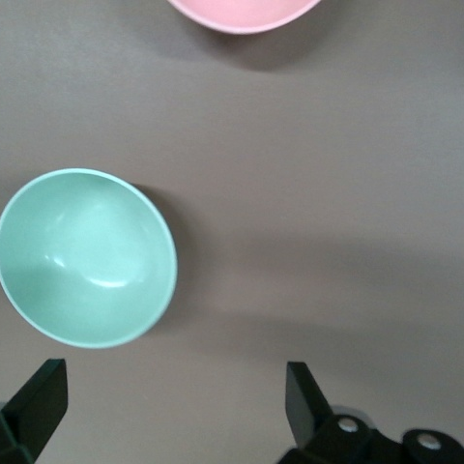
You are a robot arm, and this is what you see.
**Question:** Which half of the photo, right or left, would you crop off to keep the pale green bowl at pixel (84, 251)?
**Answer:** right

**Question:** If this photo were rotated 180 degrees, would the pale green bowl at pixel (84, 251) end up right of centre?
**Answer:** yes

